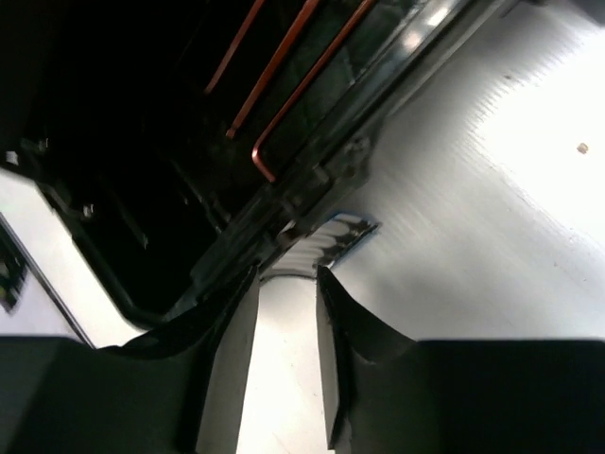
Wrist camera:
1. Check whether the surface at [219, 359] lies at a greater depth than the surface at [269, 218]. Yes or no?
no
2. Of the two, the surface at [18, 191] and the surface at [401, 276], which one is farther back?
the surface at [18, 191]
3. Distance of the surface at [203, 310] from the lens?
9.6 cm
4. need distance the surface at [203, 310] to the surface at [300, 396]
25.3 cm
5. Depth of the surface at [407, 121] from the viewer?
23.5 cm
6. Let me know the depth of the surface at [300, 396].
31.7 cm
